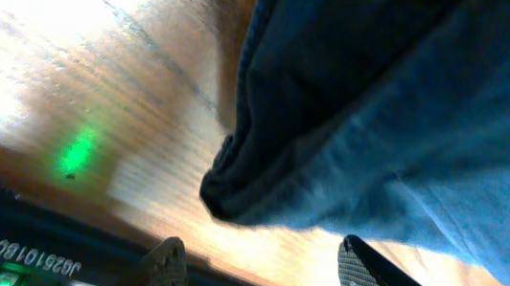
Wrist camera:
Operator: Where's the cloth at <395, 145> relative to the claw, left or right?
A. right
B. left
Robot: A
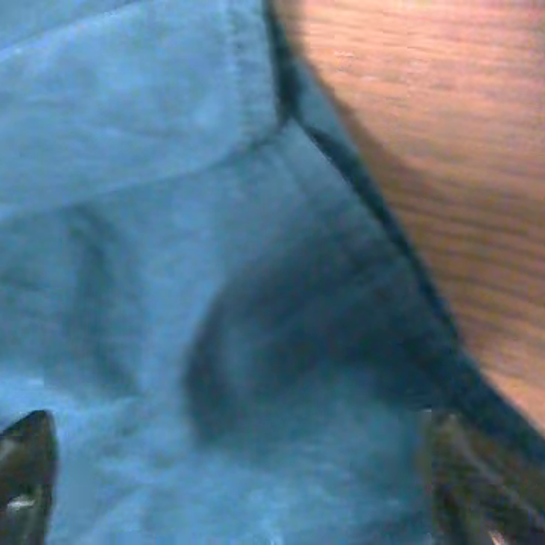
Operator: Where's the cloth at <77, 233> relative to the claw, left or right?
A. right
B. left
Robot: B
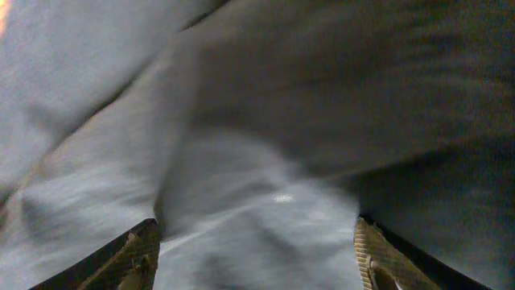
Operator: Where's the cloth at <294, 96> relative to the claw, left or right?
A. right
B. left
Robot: A
